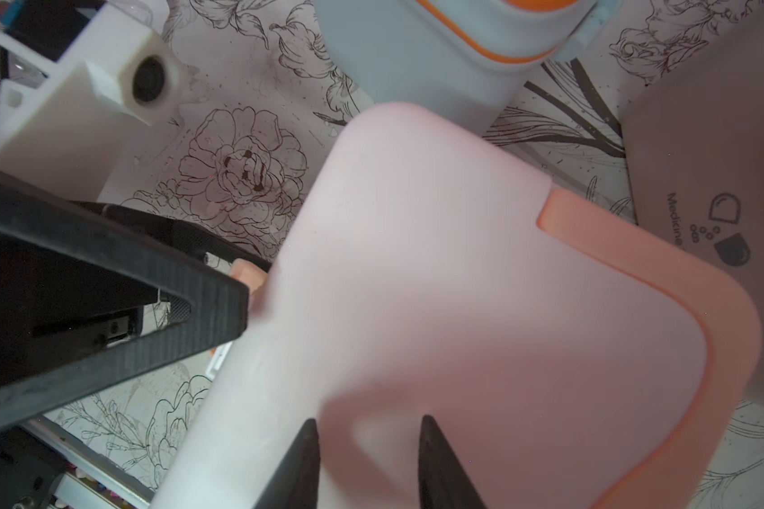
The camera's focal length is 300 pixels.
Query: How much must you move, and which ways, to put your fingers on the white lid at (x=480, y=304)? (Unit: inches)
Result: right by 1.4 / up by 1.3 / forward by 0.7
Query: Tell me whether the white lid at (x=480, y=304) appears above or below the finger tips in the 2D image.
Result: above
